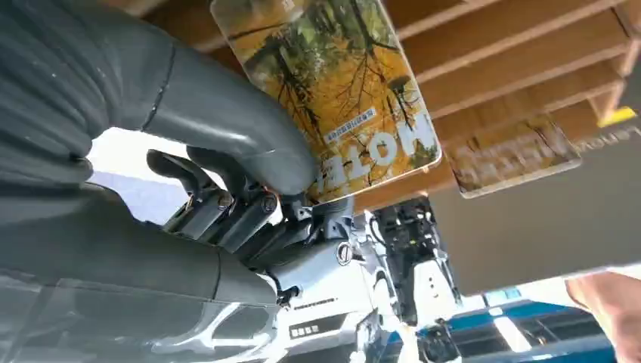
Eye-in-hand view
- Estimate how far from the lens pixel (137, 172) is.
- The depth is 0.389 m.
